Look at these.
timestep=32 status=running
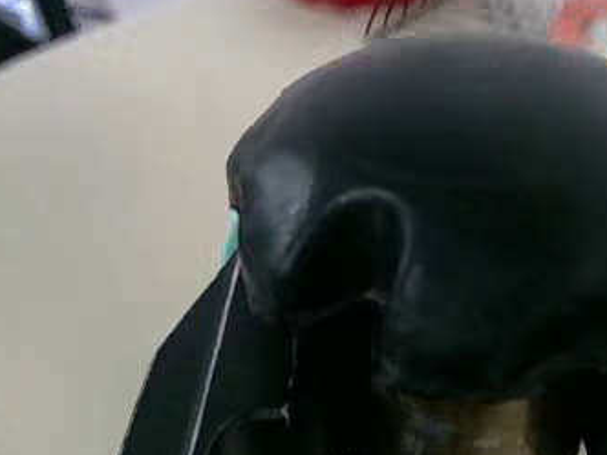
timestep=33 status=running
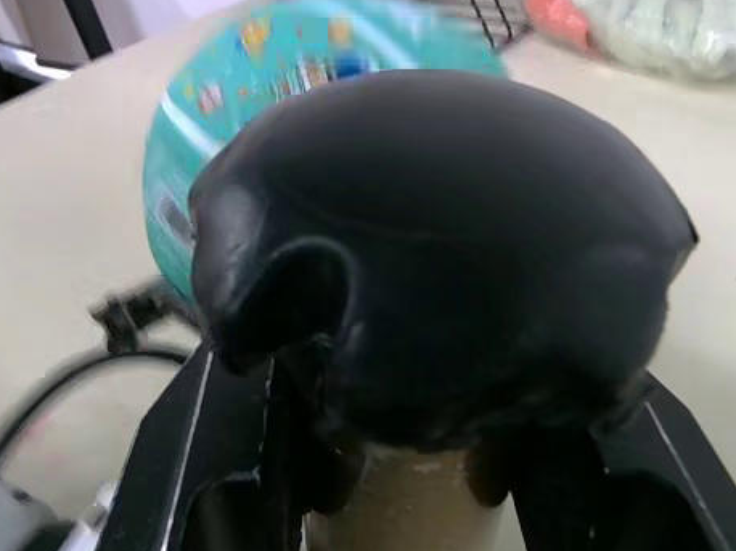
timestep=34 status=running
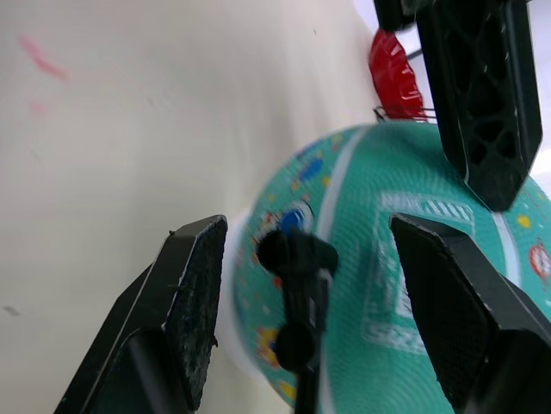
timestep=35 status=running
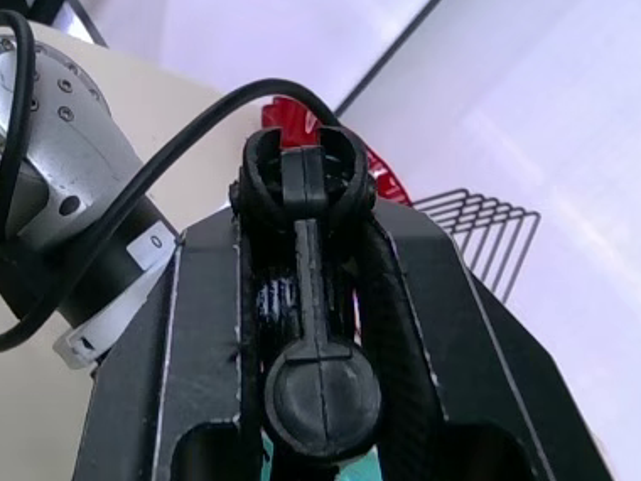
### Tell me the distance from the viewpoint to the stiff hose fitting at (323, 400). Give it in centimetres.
7.2 cm

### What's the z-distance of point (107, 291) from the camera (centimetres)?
21.3 cm

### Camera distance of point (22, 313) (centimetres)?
21.0 cm

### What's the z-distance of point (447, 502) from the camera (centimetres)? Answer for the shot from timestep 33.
7.1 cm

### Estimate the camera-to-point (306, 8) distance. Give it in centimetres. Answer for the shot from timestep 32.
76.9 cm

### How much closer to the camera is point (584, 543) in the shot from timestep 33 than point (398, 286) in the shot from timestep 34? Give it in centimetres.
3.3 cm

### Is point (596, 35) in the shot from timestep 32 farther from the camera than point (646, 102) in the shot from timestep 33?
yes

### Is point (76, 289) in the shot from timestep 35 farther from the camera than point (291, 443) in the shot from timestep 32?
yes

